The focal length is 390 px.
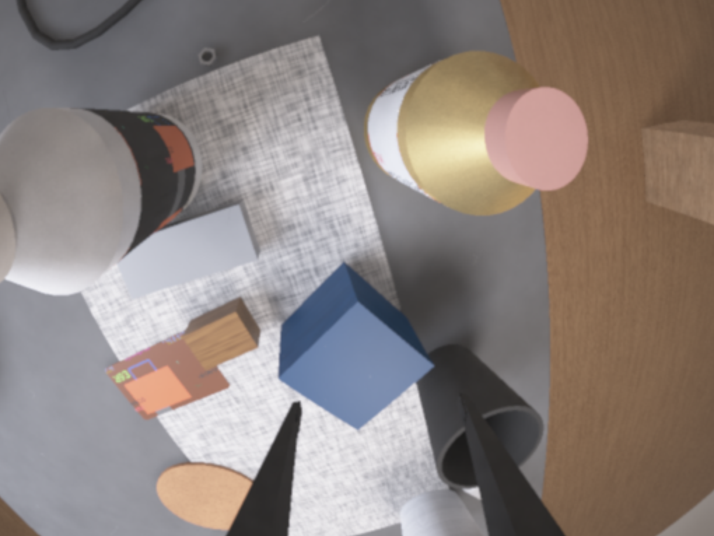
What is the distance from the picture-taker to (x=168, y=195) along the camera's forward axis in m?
0.154

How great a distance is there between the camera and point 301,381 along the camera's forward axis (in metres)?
0.196

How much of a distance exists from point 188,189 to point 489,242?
0.625ft

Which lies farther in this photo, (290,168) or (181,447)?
(181,447)

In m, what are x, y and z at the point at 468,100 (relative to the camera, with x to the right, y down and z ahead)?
(0.035, -0.053, 0.112)

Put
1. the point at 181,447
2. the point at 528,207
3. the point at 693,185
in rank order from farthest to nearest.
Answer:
the point at 693,185 > the point at 181,447 > the point at 528,207

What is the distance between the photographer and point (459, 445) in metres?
0.243

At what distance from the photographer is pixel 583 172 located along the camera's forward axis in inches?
42.48

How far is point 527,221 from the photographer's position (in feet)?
0.825

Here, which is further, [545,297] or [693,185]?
[693,185]

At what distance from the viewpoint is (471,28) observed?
0.202 m

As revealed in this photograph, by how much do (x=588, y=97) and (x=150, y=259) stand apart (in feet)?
4.185

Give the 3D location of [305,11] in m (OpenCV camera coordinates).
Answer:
(-0.029, -0.146, 0.187)

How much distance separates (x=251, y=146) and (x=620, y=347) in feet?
5.643

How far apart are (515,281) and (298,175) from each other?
169mm

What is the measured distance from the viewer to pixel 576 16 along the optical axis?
896 mm

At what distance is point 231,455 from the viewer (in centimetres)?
28.4
